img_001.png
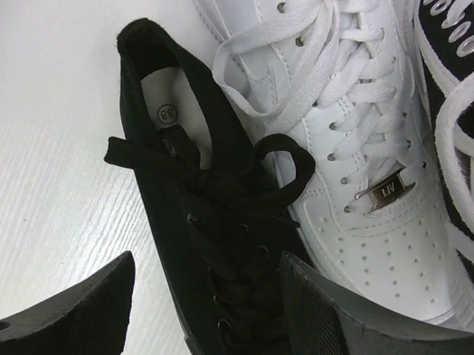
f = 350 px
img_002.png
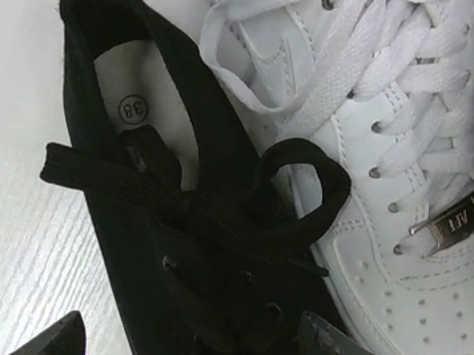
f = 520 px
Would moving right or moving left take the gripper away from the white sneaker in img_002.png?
left
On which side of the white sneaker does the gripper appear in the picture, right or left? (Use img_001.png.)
left
